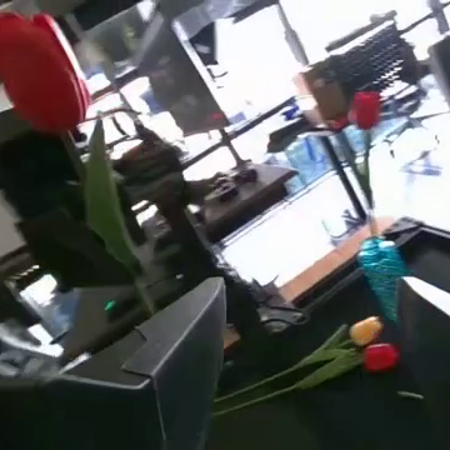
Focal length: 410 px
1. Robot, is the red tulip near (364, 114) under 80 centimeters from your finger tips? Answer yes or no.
yes
